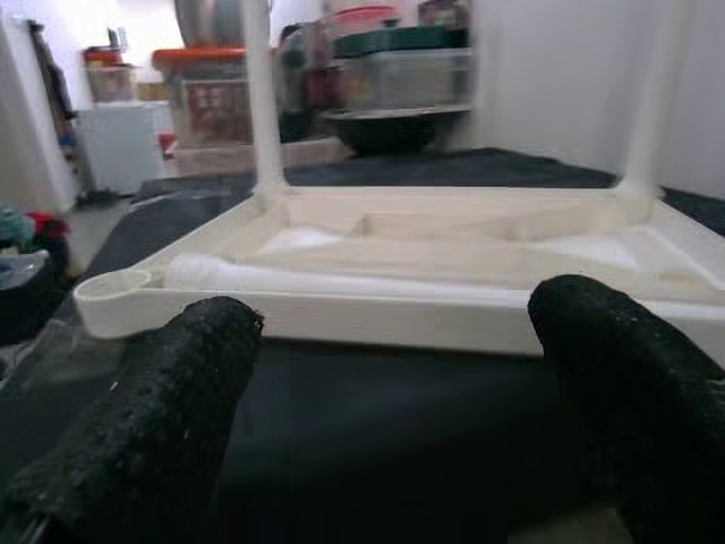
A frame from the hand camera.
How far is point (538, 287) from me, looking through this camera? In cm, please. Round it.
10cm
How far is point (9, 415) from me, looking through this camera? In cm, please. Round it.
24cm
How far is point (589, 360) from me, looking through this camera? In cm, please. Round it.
8cm
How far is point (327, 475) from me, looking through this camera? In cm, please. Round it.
22cm
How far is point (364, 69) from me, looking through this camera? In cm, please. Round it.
115cm
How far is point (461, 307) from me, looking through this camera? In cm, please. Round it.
26cm
